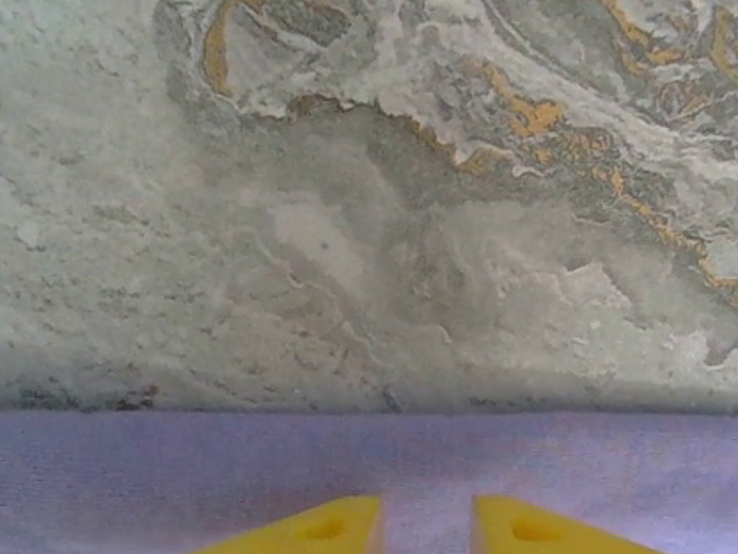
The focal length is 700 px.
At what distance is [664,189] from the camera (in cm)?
10.3

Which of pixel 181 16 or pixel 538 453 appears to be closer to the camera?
pixel 181 16

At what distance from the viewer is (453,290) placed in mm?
106

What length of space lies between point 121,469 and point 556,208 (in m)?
0.076

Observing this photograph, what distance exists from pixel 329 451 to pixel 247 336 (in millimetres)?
22

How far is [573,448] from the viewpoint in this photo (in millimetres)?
113

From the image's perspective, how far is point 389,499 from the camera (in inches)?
4.46

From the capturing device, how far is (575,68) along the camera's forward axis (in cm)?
9.7

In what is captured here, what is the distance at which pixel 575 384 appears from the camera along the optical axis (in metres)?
0.112

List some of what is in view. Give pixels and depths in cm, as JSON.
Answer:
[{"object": "T-shirt", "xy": [728, 485], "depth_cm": 11.7}]

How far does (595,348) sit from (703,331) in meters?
0.019

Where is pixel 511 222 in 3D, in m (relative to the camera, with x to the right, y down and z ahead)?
(0.021, -0.008, 0.103)

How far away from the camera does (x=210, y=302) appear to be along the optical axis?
104 mm

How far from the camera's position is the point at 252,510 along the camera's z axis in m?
0.111

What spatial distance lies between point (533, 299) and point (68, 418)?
0.071m

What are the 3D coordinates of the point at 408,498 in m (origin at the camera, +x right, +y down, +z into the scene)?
(0.007, 0.036, 0.114)
